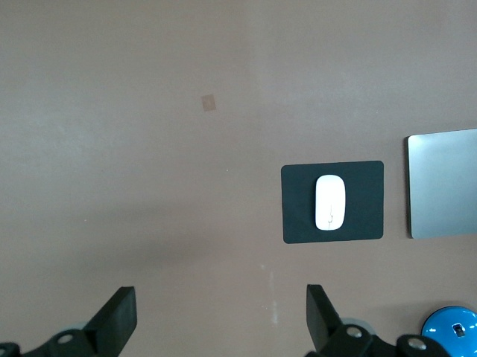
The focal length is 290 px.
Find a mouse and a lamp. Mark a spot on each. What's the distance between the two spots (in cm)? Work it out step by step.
Mouse: pixel (329, 202), depth ≈ 57.0 cm
Lamp: pixel (450, 332), depth ≈ 59.7 cm
Difference in the image plane ≈ 37.7 cm
Depth difference = 59.7 - 57.0 = 2.7 cm
Straight-line distance = √(difference in the image plane² + depth difference²) = √(37.7² + 2.7²) = 37.8 cm
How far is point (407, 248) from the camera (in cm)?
59.8
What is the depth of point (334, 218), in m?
0.575
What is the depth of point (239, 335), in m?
0.620
